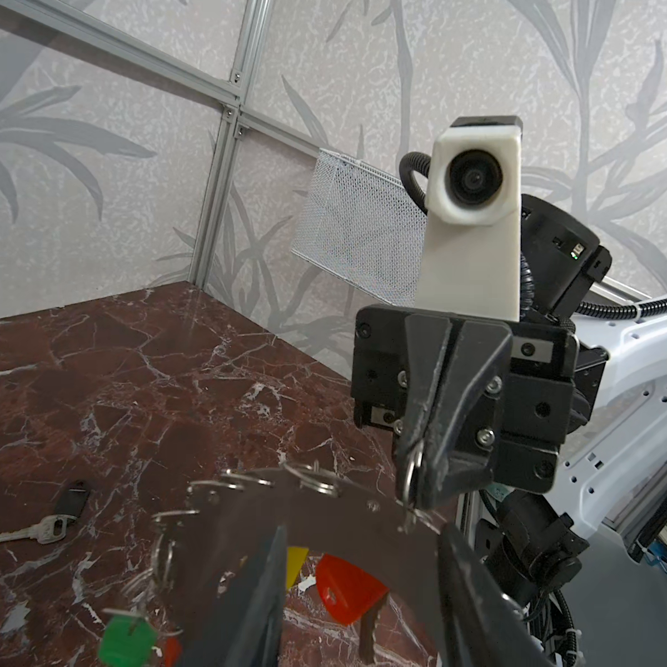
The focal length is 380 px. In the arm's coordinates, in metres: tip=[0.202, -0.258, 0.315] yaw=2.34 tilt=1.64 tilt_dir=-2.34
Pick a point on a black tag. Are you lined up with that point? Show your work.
Black tag: pixel (70, 501)
Where the gripper would land, going straight down: below the image
Offset right in the image ≈ -0.192 m
Offset up in the image ≈ 0.221 m
Image right, in the arm's axes = (cos(yaw), sin(yaw)) = (cos(2.34), sin(2.34)) = (-0.696, 0.718)
Image up, in the arm's axes = (-sin(yaw), cos(yaw)) = (-0.718, -0.696)
Move = offset right × image right + offset up × image up = -0.192 × (-0.696, 0.718) + 0.221 × (-0.718, -0.696) = (-0.025, -0.292) m
Target = tip + move = (0.202, -0.258) + (-0.025, -0.292) = (0.177, -0.550) m
Distance to move = √((-0.025)² + (-0.292)²) = 0.293 m
Lined up (within 0.02 m)? 0.293 ≥ 0.02, so no
